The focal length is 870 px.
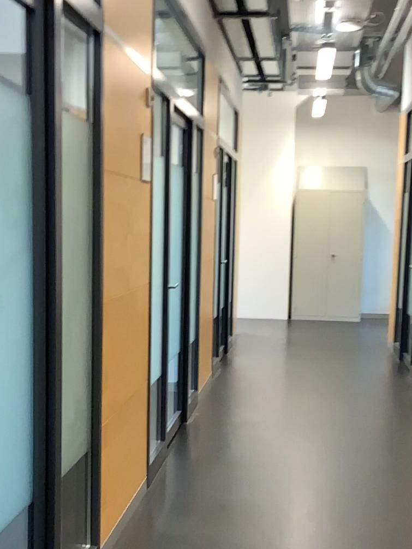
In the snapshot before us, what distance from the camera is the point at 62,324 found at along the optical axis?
9.39ft

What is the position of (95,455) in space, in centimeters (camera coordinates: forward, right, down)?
(350, -45, 73)

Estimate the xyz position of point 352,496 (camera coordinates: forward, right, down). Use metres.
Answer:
(4.38, 0.75, 1.13)

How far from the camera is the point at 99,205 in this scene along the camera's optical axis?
138 inches

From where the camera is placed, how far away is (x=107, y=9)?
339cm

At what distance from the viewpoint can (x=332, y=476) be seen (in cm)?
471

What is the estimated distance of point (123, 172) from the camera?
3.62 meters

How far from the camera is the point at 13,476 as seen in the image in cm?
257

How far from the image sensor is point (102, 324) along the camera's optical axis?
3.54 metres

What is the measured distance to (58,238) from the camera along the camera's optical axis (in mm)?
2754

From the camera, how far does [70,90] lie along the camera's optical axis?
3412 mm
